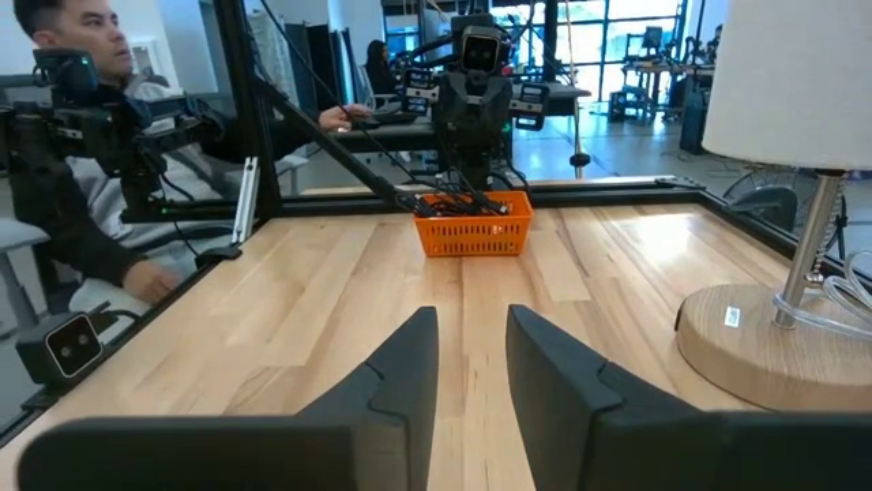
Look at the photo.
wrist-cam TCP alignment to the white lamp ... 0.192 metres to the right, then 0.051 metres up
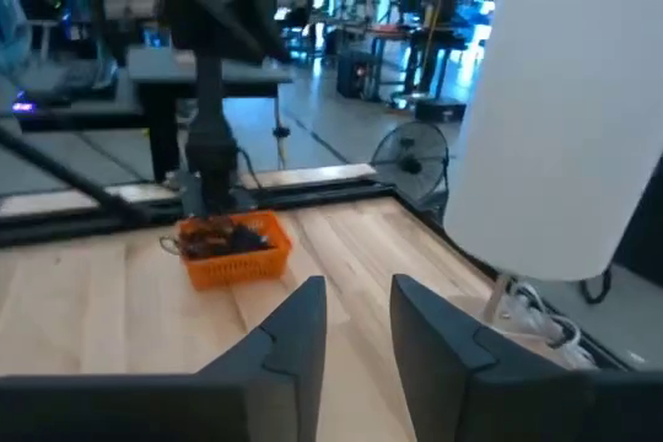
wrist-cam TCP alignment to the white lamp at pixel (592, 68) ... 0.175 metres to the right, then 0.061 metres up
